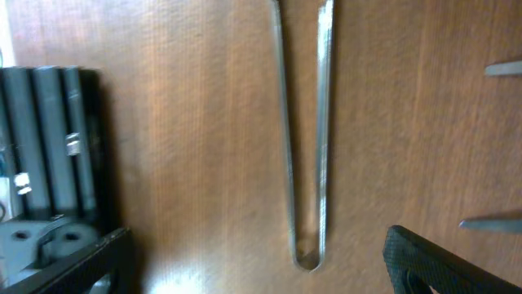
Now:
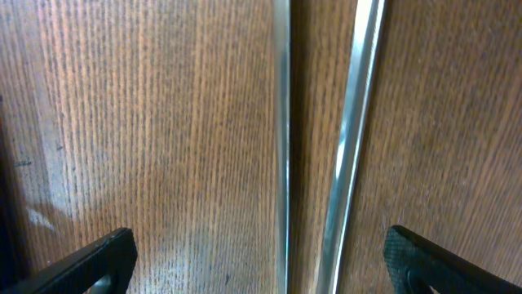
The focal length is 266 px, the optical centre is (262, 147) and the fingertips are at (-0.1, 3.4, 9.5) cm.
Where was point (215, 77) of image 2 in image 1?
[239, 78]
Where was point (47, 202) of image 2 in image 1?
[136, 165]
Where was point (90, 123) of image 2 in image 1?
[167, 111]
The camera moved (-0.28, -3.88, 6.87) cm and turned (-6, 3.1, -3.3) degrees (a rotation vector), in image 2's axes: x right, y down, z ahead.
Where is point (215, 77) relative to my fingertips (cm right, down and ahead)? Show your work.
In image 1: (239, 78)
Lens distortion: small
Without the rotation = (239, 78) rotated by (6, -3.1, 3.3) degrees = (228, 45)
Parallax in y = 45 − 77 = -32 px
Pixels from centre = 45 − 147 = -102 px
Depth = (focal length × move down − pixels from centre × move ahead) ÷ parallax = (266 × (-3.88) − (-102) × 6.87) ÷ (-32) = (-1032.08 − (-700.74)) ÷ (-32) = -331.34 ÷ (-32) = 10.4 cm
Right of the camera = (x − centre x) × depth ÷ focal length = (215 − 262) × 10.4 ÷ 266 = -1.8 cm
Down from the camera = (y − centre y) × depth ÷ focal length = (77 − 147) × 10.4 ÷ 266 = -2.7 cm
From the fingertips = (right, down, depth) − fingertips = (-1.8, -2.7, 10.4) − (-0.1, 3.4, 9.5) = (-1.7, -6.1, 0.9) cm
Between the fingers? no
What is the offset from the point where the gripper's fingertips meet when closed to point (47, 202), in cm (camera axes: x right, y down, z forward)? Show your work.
In image 1: (136, 165)
Lens distortion: small
Without the rotation = (136, 165) rotated by (6, -3.1, 3.3) degrees = (118, 129)
Parallax in y = 129 − 202 = -73 px
Pixels from centre = 129 − 147 = -18 px
Depth = (focal length × move down − pixels from centre × move ahead) ÷ parallax = (266 × (-3.88) − (-18) × 6.87) ÷ (-73) = (-1032.08 − (-123.66)) ÷ (-73) = -908.42 ÷ (-73) = 12.4 cm
Right of the camera ≈ -10.2 cm
Down from the camera ≈ 2.6 cm
From the fingertips = (right, down, depth) − fingertips = (-10.2, 2.6, 12.4) − (-0.1, 3.4, 9.5) = (-10.1, -0.8, 2.9) cm
Between the fingers? no
